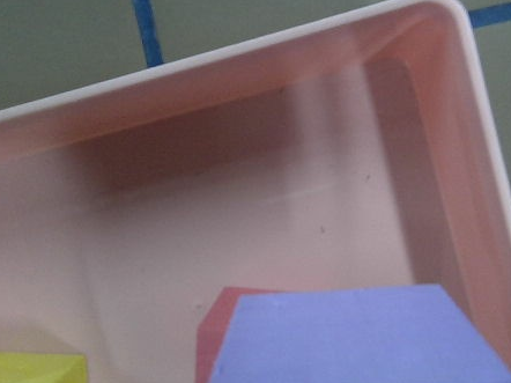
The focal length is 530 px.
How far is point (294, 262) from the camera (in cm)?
30.9
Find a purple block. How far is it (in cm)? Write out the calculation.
Position in the image: (385, 360)
Edges: (217, 358), (500, 358)
Apparent size = 500 − 217 = 283 px
Physical size ≈ 5.9 cm
Distance = focal length × physical size ÷ apparent size = 530 × 5.9 ÷ 283 = 11.0 cm
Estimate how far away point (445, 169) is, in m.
0.290
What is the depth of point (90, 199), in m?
0.316
